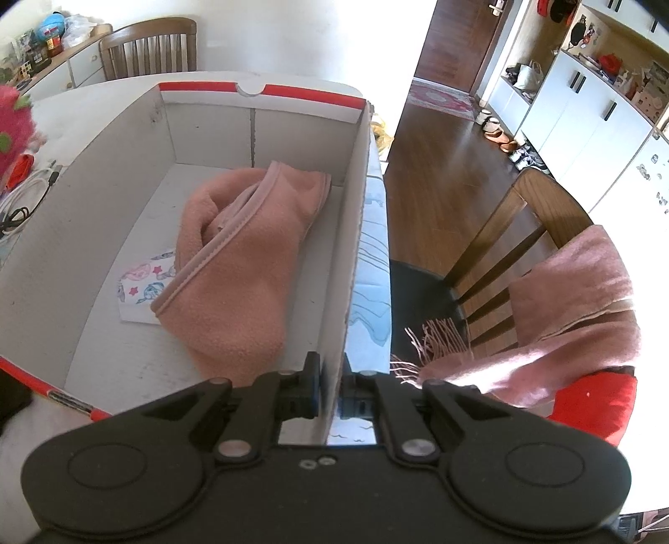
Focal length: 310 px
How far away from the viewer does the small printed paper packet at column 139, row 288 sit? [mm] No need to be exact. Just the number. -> 211
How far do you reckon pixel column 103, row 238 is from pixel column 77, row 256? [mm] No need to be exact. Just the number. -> 36
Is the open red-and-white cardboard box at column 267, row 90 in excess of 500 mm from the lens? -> No.
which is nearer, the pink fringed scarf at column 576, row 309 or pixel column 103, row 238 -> pixel column 103, row 238
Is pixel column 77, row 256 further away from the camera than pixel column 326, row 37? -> No.
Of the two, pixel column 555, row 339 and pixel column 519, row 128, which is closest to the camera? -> pixel column 555, row 339
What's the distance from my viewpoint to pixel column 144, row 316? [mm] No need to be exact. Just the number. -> 205
